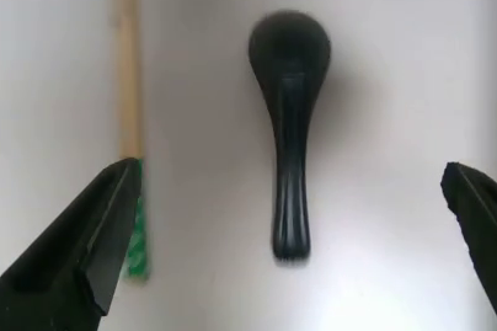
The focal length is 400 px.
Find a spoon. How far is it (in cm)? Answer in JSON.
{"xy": [290, 122], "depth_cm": 24.8}
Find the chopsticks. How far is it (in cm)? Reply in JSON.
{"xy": [126, 85], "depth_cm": 25.7}
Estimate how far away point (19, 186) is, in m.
0.262
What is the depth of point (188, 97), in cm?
26.1
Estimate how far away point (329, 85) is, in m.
0.261
